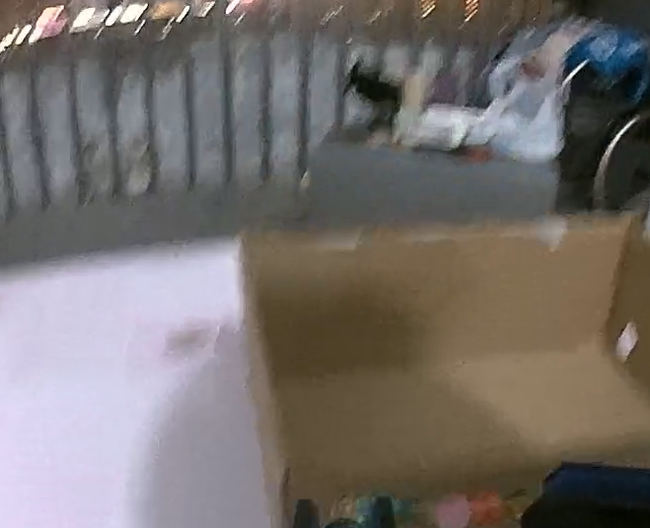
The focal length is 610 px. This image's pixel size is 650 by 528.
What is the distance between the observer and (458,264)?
0.42 meters

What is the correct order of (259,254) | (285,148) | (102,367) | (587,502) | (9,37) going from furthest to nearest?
1. (285,148)
2. (9,37)
3. (102,367)
4. (259,254)
5. (587,502)

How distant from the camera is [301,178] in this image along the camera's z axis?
2478 mm

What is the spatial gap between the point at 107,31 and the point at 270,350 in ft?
6.72

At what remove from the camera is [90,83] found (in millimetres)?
2124

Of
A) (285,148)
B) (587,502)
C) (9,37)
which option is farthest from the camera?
(285,148)

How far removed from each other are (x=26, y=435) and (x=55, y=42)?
207.6cm

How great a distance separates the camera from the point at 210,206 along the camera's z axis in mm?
2190

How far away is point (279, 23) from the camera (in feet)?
7.25

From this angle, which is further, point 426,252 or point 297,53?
point 297,53

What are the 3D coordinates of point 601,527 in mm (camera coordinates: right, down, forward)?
(68, 62, 127)

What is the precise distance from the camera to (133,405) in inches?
15.75

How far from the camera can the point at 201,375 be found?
43.4 centimetres

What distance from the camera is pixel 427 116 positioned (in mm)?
1388

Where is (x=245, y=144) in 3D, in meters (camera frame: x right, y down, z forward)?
(-0.314, -0.479, 2.367)

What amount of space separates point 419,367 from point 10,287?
422mm

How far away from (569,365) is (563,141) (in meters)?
1.52

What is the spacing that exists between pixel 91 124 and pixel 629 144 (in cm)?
189.9

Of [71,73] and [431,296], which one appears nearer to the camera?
[431,296]

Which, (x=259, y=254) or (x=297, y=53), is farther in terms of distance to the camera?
(x=297, y=53)

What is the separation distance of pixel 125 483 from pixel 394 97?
5.041 ft

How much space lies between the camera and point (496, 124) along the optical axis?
1.36 m

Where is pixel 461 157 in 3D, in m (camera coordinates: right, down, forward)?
(0.292, -0.238, 1.291)
